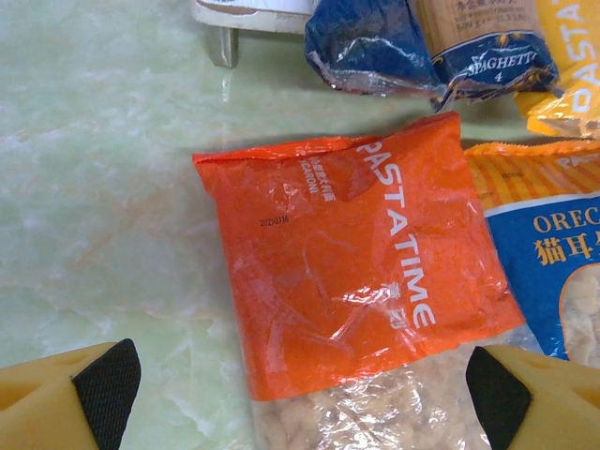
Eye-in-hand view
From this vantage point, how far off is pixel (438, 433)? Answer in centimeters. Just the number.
19.5
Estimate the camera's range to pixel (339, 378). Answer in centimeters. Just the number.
18.7
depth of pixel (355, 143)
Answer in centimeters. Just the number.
25.8
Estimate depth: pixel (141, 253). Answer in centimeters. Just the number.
23.3
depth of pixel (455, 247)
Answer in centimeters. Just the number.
22.7
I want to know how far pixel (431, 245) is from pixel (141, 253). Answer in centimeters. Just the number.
18.0
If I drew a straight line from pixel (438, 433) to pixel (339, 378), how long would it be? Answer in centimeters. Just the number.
6.4
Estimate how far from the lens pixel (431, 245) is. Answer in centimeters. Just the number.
21.9
